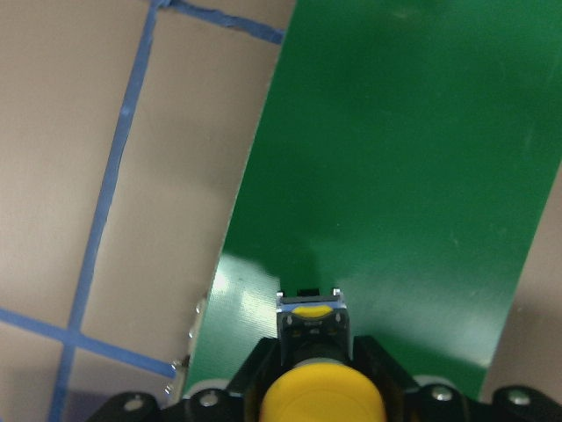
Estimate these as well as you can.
Which object, the surface at column 314, row 339 or the surface at column 108, row 68, has more distance to the camera? Answer in JSON.

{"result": "surface at column 108, row 68"}

distance from camera to the surface at column 83, row 57? Use mm. Answer in JSON.

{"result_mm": 268}

What's farther from the viewpoint: the surface at column 158, row 138 or the surface at column 479, row 55? Answer in JSON.

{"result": "surface at column 158, row 138"}

Which lies at the greater depth: the surface at column 277, row 382 or the surface at column 529, row 48? Answer in JSON.

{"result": "surface at column 529, row 48"}

Measure the straight-line distance from the surface at column 277, row 382 to the surface at column 529, row 48. Use mm. Answer in JSON.

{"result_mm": 175}

The surface at column 108, row 68 is how far from the surface at column 83, row 57? Use mm. Answer in JSON.

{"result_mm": 18}

